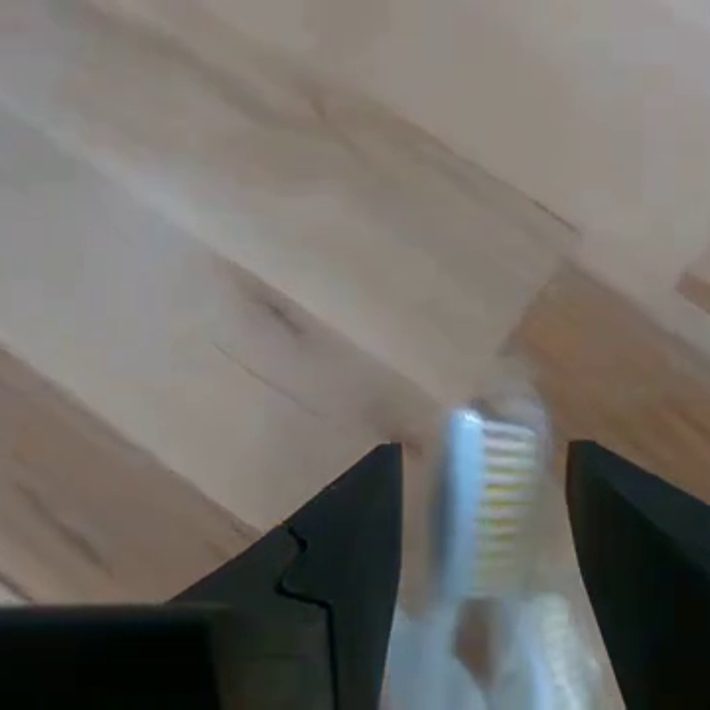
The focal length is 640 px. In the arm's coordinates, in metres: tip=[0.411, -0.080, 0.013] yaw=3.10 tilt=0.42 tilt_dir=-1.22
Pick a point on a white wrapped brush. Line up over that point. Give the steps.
White wrapped brush: at (480, 484)
Where the gripper would land: (502, 449)
Gap right in the picture ≈ -0.005 m
Gap up in the picture ≈ -0.007 m
Picture right, in the arm's axes = (cos(yaw), sin(yaw)) = (cos(3.10), sin(3.10)) = (-0.999, 0.042)
Picture up, in the arm's axes = (-sin(yaw), cos(yaw)) = (-0.042, -0.999)
Move = gap right * picture right + gap up * picture up = -0.005 * (-0.999, 0.042) + (-0.007) * (-0.042, -0.999) = (0.005, 0.007) m
Goal = tip + move = (0.411, -0.080) + (0.005, 0.007) = (0.416, -0.073) m
Length of the move = sqrt(0.005^2 + 0.007^2) = 0.009 m
Lined up to begin with (within 0.02 m)? 0.009 < 0.02, so yes
